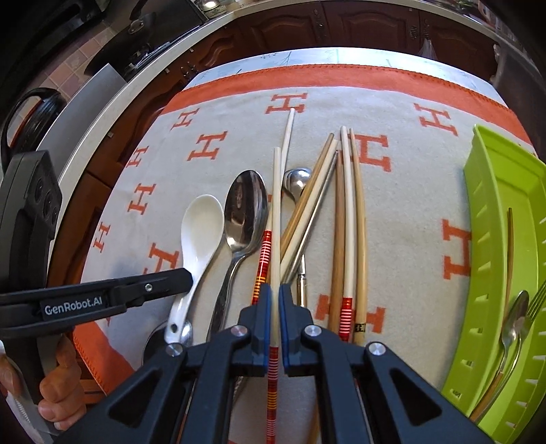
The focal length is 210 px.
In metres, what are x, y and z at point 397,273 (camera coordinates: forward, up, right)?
(0.120, -0.025, 0.083)

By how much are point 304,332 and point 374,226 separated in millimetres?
94

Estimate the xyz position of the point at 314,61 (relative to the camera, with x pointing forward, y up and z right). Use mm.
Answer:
(246, 283, 67)

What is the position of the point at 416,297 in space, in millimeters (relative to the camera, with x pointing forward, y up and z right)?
(109, -41, 94)

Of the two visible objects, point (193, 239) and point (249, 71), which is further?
point (249, 71)

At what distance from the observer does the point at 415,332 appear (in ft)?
0.333

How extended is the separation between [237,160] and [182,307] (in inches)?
5.74

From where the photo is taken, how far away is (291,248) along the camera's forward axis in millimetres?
137

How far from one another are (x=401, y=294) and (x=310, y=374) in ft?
0.279

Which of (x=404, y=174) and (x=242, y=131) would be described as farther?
(x=242, y=131)

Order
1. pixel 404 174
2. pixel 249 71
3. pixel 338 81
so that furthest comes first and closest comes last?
pixel 249 71, pixel 338 81, pixel 404 174

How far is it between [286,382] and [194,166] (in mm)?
229

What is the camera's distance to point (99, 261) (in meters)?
0.230

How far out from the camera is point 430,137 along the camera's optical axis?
142 mm

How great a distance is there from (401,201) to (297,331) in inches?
4.81

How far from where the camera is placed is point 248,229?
150 millimetres

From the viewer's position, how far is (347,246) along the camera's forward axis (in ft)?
0.436

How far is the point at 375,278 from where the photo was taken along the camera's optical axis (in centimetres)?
12.4

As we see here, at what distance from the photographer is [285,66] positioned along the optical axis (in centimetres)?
25.3

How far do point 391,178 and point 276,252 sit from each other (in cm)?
10.8

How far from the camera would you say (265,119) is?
0.211 m

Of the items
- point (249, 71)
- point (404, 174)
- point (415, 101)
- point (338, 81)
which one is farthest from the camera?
point (249, 71)

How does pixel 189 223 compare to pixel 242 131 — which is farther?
pixel 242 131
